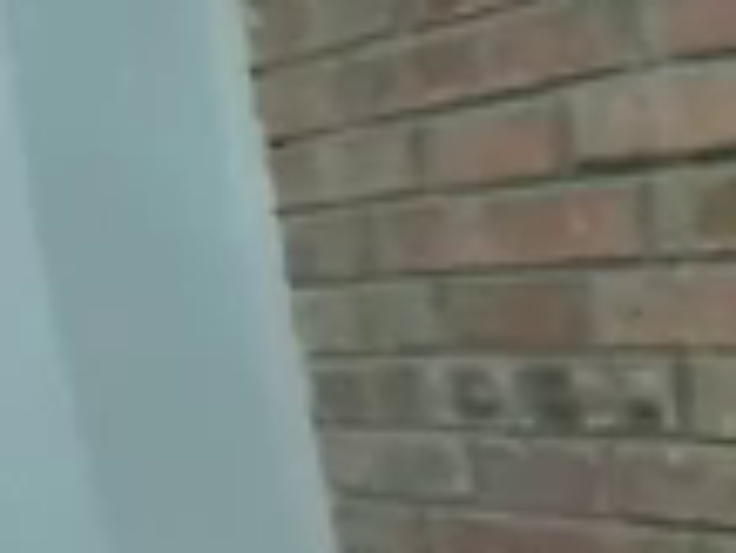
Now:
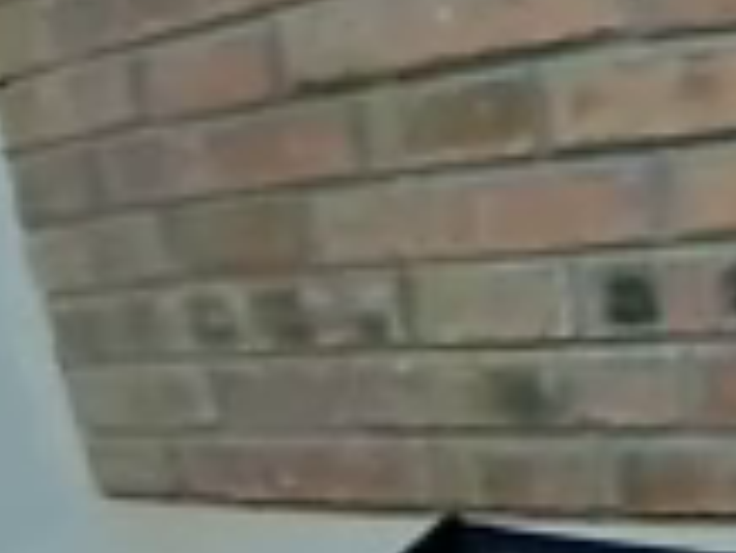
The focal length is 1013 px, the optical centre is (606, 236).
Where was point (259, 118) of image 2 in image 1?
[542, 192]
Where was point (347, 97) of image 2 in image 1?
[635, 177]
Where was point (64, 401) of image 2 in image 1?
[315, 461]
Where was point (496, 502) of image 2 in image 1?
out of view
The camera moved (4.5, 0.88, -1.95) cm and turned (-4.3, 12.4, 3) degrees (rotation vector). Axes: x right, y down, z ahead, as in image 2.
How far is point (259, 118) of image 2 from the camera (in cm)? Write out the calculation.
Same point in image 1: (542, 192)
Lens distortion: too large to triangulate
Depth by eye ≈ 65.2 cm
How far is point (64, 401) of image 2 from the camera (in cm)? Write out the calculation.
Same point in image 1: (315, 461)
Lens distortion: too large to triangulate
Depth by eye ≈ 78.5 cm
